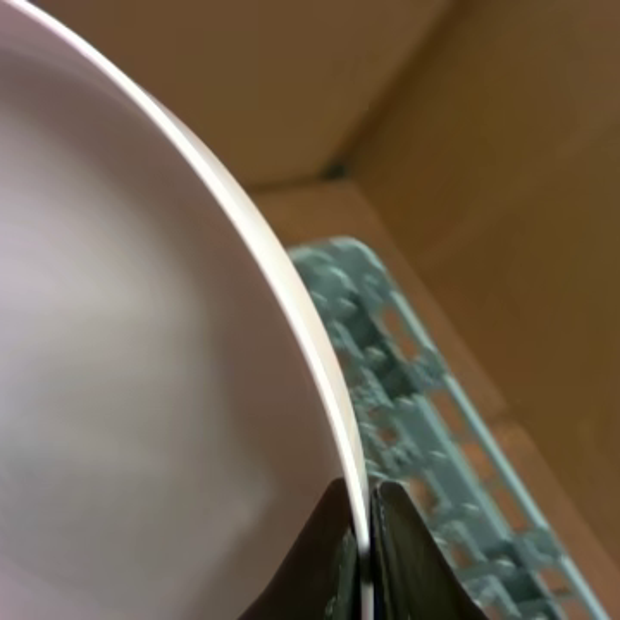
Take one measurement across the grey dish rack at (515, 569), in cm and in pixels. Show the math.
True size ≈ 10.7 cm
Edges: (384, 476), (479, 415)
Size in pixels = √((479 - 384)² + (476 - 415)²) = 113 px
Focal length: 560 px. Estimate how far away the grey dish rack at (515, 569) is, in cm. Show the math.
Depth = focal length × true size / size in pixels = 560 × 10.7 / 113 = 53.0 cm
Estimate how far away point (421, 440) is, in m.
0.522
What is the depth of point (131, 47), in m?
0.386
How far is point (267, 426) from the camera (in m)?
0.119
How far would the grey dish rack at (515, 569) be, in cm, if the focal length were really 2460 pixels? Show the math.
Depth = focal length × true size / size in pixels = 2460 × 10.7 / 113 = 232.9 cm
